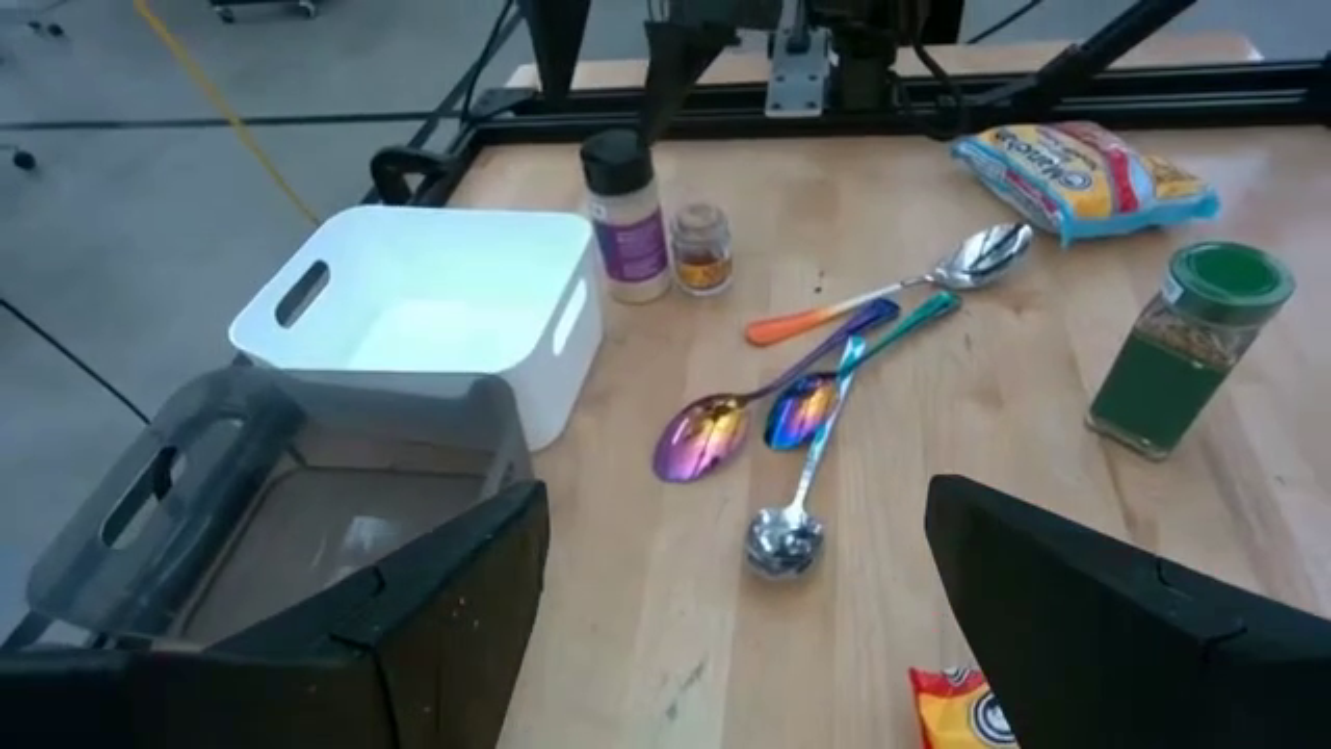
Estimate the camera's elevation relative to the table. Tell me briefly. The camera is at 31.9 centimeters.
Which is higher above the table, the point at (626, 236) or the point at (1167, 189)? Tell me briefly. It's the point at (626, 236).
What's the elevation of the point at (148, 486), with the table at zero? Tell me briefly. It's 6.6 centimeters up.
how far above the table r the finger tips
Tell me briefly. The tips are 22.4 centimeters up.
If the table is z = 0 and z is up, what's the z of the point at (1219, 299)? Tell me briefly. It's 10.5 centimeters up.
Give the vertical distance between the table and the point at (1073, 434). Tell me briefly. Its height is 0.0 centimeters.
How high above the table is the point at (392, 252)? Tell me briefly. Its height is 5.2 centimeters.
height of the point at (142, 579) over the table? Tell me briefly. It's 4.0 centimeters up.
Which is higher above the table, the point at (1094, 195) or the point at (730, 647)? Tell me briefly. The point at (1094, 195) is higher.
